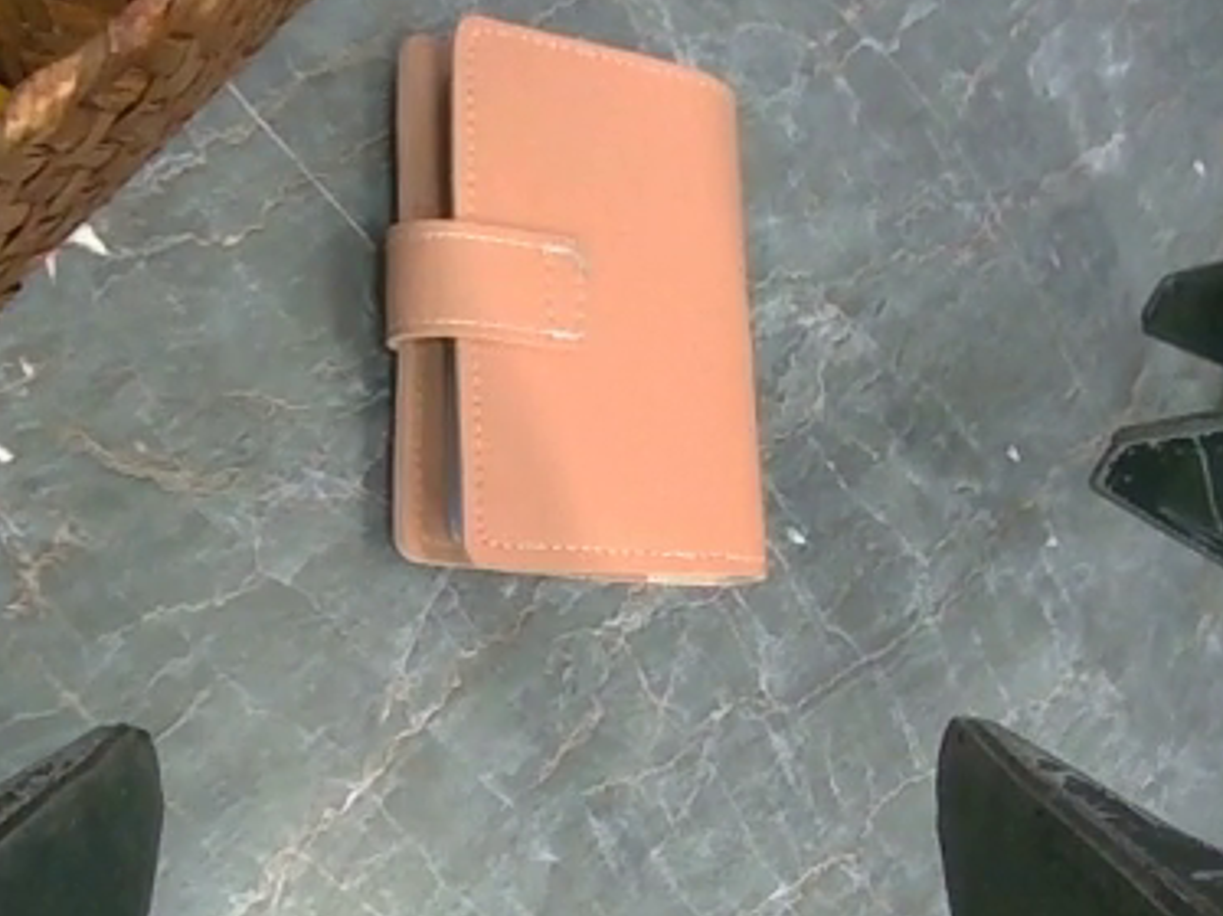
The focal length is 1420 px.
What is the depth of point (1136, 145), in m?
0.39
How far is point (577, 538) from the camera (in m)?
0.26
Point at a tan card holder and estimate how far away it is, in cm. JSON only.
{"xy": [564, 240], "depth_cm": 26.6}
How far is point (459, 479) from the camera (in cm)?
25.3
